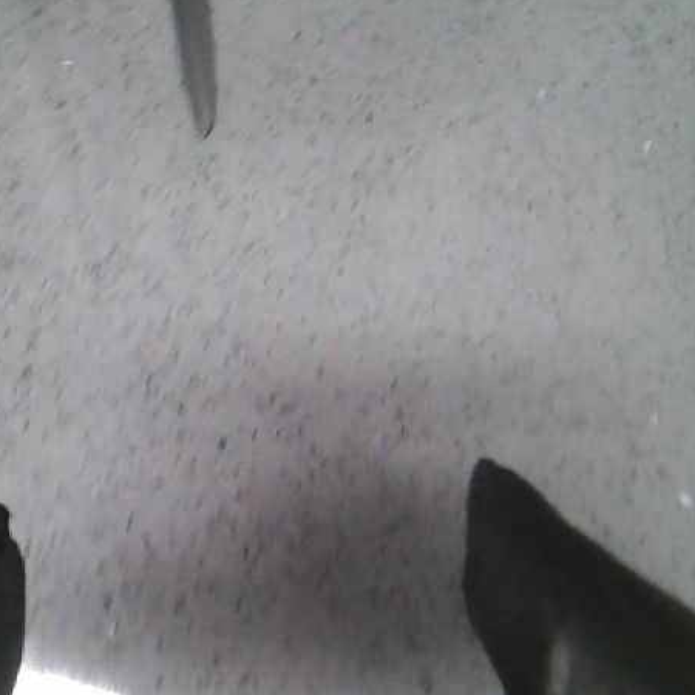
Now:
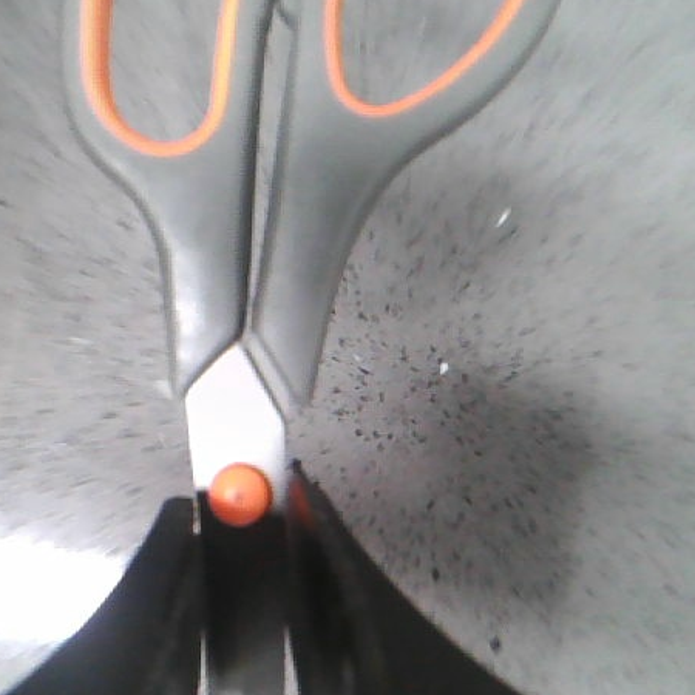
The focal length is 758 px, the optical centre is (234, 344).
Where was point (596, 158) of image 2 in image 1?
out of view
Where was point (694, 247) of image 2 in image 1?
out of view
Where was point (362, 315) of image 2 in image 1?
out of view
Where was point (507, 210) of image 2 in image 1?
out of view
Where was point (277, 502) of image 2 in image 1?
moved
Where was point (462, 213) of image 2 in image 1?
out of view
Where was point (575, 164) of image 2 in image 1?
out of view
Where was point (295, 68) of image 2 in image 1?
out of view
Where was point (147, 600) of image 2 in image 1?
on the gripper
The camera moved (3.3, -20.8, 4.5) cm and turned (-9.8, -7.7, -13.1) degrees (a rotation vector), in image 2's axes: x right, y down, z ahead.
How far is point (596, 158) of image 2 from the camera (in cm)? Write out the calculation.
Same point in image 1: out of view, so can't triangulate
Depth ≈ 24.5 cm
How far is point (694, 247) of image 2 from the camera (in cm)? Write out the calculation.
Same point in image 1: out of view, so can't triangulate
Depth ≈ 24.4 cm
